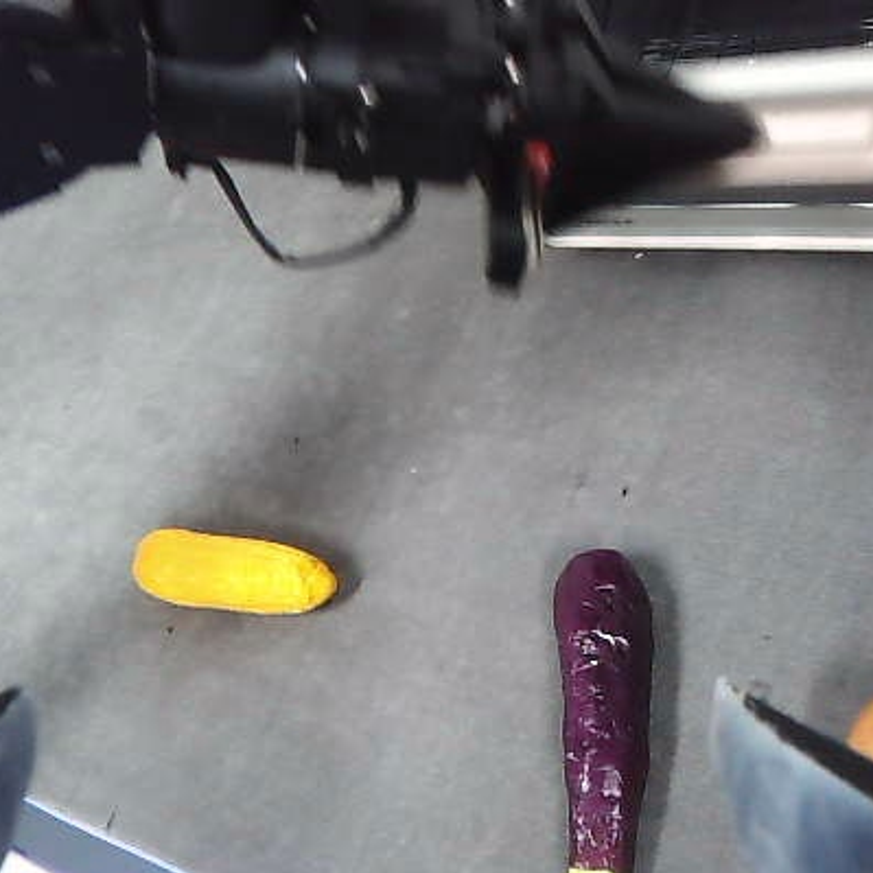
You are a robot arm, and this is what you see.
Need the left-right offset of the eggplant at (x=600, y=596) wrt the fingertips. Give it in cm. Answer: 9.6 cm right
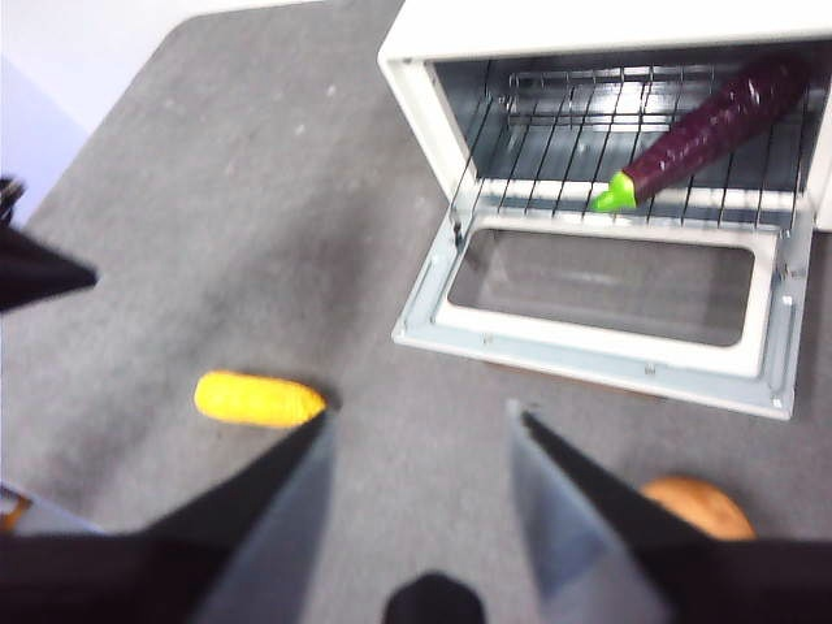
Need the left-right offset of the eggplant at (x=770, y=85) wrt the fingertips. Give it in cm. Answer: 22.5 cm right
